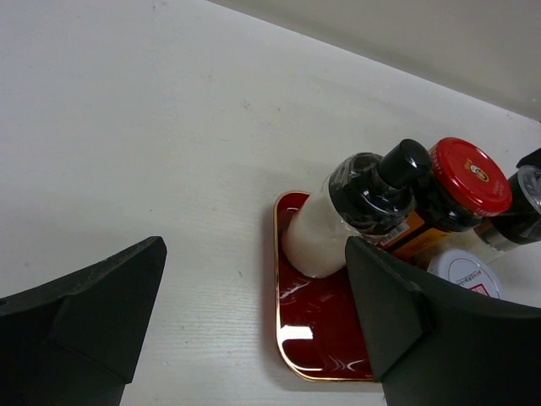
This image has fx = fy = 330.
For the point at (63, 370) and the point at (150, 387), which is farther from the camera?
(1) the point at (63, 370)
(2) the point at (150, 387)
Answer: 2
How far does the camera sit from the black-capped jar located at (325, 228)?
(1) 63.2 cm
(2) 24.7 cm
(3) 39.5 cm
(4) 15.4 cm
Answer: 2
Is the point at (304, 210) nearer the camera than the point at (437, 367), or is it the reverse?
(1) the point at (437, 367)
(2) the point at (304, 210)
Answer: 1
How much distance lies between the black-capped jar located at (325, 228) and the point at (63, 370), point to point?
(1) 9.7 cm
(2) 39.4 cm
(3) 4.8 cm
(4) 19.5 cm
Answer: 4
The point at (335, 96) — depth?
(1) 94.1 cm
(2) 47.2 cm
(3) 23.7 cm
Answer: 2
